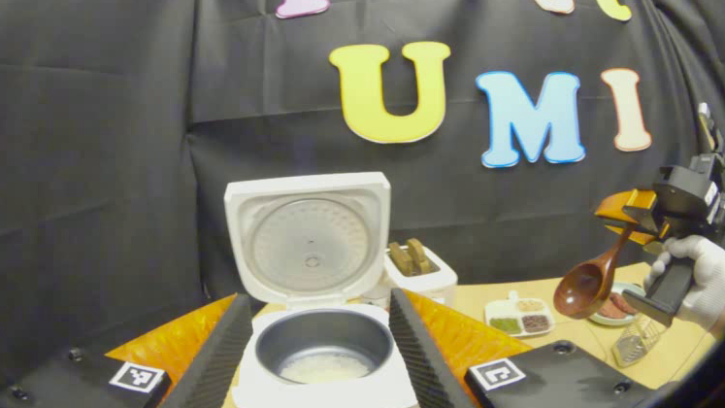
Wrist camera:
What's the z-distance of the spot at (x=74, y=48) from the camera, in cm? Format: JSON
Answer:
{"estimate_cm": 45.7}
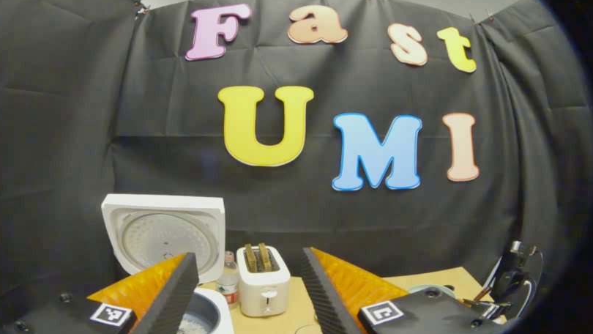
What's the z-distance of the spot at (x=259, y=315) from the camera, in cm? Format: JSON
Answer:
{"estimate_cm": 54.3}
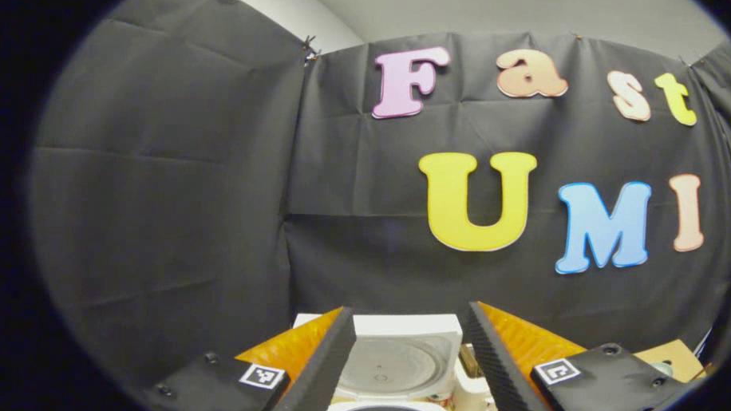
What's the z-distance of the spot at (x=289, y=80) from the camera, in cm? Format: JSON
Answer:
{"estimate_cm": 104.0}
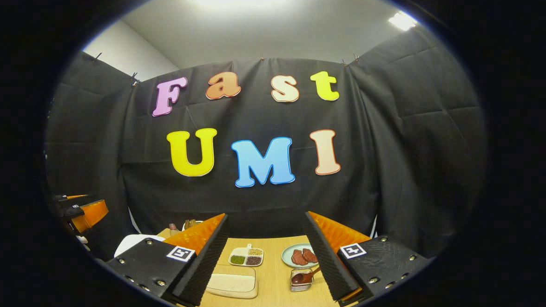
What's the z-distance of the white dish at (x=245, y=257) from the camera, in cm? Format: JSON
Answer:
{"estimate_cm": 53.4}
